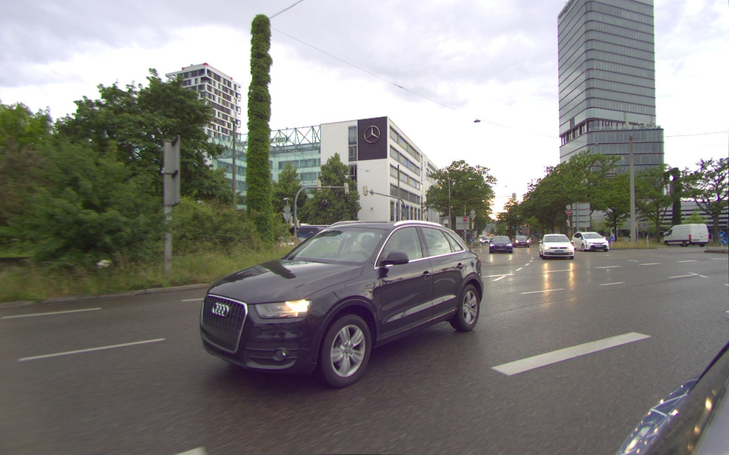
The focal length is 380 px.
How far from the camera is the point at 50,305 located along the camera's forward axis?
8.09 meters

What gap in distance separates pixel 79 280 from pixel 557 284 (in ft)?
39.4

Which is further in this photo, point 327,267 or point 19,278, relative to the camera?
point 19,278

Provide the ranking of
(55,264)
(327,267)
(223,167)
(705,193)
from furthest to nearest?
(223,167) → (705,193) → (55,264) → (327,267)

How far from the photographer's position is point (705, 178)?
5850 centimetres

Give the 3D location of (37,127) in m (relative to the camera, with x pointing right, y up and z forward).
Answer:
(-27.60, 7.93, 32.27)

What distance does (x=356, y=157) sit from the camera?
69.7 metres

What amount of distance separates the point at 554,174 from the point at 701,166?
2041 cm

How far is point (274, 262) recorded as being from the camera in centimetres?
454

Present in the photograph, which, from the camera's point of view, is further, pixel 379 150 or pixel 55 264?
pixel 379 150

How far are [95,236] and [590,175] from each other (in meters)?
55.4

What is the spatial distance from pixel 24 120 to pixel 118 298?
35.5 m

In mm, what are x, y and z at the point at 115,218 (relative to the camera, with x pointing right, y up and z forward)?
(-5997, 110, 9277)

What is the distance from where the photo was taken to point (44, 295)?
835 cm

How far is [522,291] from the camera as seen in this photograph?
29.3 ft

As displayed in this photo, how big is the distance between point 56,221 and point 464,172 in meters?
65.8

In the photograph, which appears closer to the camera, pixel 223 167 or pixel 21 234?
pixel 21 234

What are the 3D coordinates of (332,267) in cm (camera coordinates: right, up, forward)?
(-29, -45, 403)

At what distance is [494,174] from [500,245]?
1574 inches

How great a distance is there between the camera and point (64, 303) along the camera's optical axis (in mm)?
8387

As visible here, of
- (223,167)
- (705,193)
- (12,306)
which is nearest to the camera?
(12,306)

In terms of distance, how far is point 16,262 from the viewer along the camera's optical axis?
34.6 feet

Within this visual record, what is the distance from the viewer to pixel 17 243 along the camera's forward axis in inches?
445
